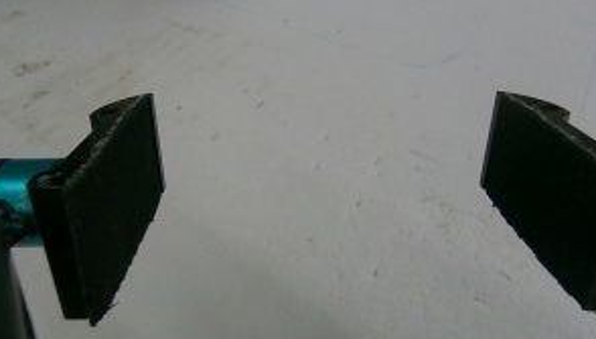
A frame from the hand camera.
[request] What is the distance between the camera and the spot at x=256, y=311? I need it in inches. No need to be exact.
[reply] About 6 in.
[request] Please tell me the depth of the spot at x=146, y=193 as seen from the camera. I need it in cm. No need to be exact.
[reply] Roughly 10 cm.
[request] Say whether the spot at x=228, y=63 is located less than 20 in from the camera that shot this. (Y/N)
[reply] Y
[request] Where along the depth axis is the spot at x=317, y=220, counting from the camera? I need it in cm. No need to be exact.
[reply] Its depth is about 19 cm.
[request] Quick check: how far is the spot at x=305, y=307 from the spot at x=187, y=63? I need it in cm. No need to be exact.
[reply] 17 cm
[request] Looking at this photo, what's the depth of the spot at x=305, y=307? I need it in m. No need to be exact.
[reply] Looks like 0.17 m.
